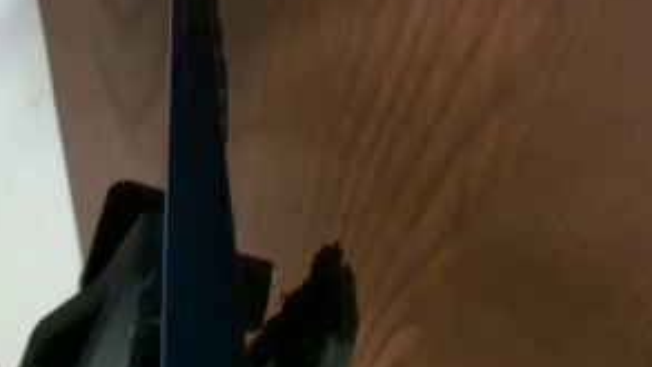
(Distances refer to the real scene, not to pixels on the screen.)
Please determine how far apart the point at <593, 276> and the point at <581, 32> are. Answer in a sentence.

The actual distance between the point at <593, 276> and the point at <581, 32> is close to 11.5 cm.

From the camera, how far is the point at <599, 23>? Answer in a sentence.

The range from the camera to the point at <599, 23> is 28.7 cm.

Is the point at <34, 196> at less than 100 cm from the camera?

yes

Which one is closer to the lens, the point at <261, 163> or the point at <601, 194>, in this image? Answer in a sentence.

For the point at <261, 163> versus the point at <601, 194>, closer to the camera is the point at <601, 194>.

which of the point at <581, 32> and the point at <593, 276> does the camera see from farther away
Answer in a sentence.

Between the point at <581, 32> and the point at <593, 276>, the more distant from the lens is the point at <593, 276>.

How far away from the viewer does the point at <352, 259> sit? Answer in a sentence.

From the viewpoint of this photo, the point at <352, 259> is 44.7 cm away.

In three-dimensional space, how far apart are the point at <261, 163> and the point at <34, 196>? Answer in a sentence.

The point at <34, 196> lies at a distance from the point at <261, 163> of about 27.7 cm.

